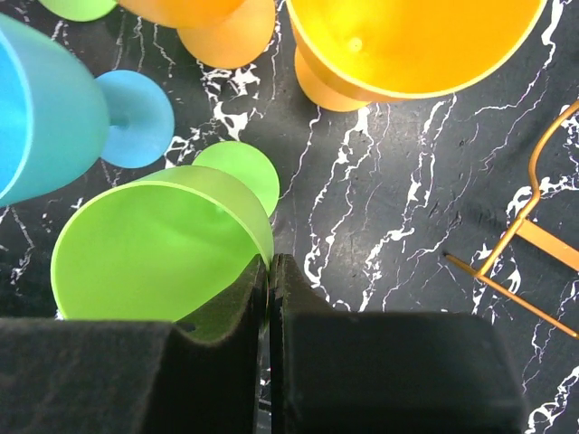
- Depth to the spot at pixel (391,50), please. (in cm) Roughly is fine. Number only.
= 19
